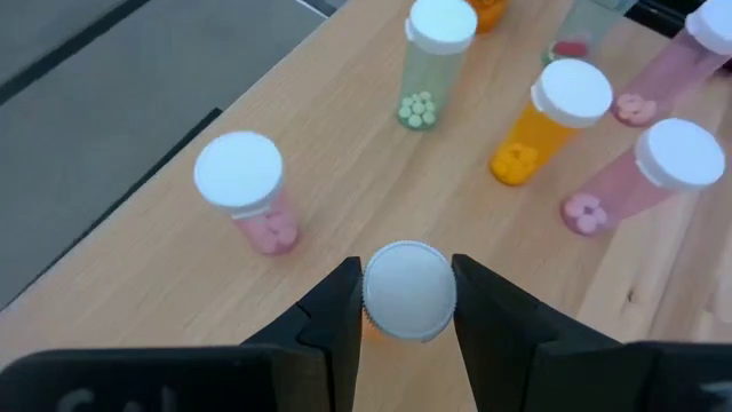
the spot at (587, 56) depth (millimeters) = 205
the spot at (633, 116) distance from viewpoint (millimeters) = 194
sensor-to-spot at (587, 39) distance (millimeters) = 197
